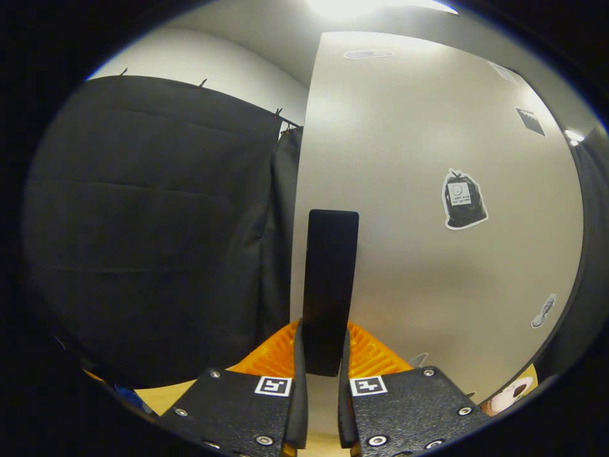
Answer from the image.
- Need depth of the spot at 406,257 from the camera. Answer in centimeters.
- About 14.0 centimeters.
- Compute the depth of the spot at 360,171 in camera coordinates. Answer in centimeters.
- About 16.4 centimeters.
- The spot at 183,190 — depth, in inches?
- About 26.2 inches.
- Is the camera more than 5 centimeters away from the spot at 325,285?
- Yep.
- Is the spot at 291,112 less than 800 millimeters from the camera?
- Nope.
